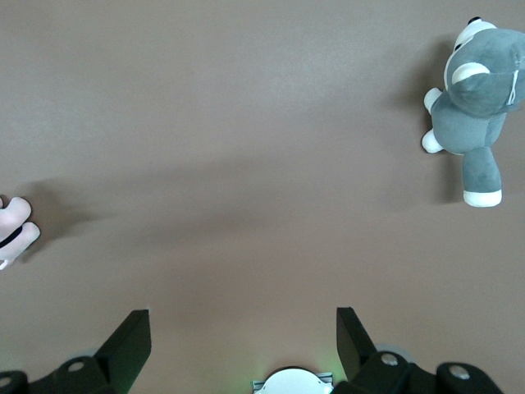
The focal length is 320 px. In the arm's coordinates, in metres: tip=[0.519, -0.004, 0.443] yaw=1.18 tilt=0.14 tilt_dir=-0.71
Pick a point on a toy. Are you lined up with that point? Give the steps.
Toy: at (484, 78)
Going straight down, the gripper lands at: (266, 171)
Gap right in the image ≈ 0.285 m
Gap up in the image ≈ 0.145 m
Image right, in the arm's axes = (cos(yaw), sin(yaw)) = (cos(1.18), sin(1.18)) = (0.381, 0.925)
Image up, in the arm's axes = (-sin(yaw), cos(yaw)) = (-0.925, 0.381)
Move = gap right × image right + gap up × image up = 0.285 × (0.381, 0.925) + 0.145 × (-0.925, 0.381) = (-0.026, 0.319) m
Goal = tip + move = (0.519, -0.004) + (-0.026, 0.319) = (0.493, 0.315) m
Length of the move = √((-0.026)² + 0.319²) = 0.320 m
Lined up (within 0.02 m)? 0.320 ≥ 0.02, so no
